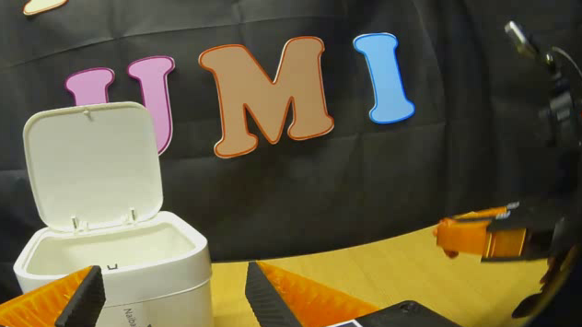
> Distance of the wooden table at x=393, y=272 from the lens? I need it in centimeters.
69.2 cm.
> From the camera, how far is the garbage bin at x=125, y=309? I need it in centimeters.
21.4 cm.
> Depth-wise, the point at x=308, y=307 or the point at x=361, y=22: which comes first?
The point at x=308, y=307.
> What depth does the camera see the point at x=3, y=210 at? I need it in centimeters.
52.5 cm.
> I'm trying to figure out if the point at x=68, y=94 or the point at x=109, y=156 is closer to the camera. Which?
The point at x=109, y=156.
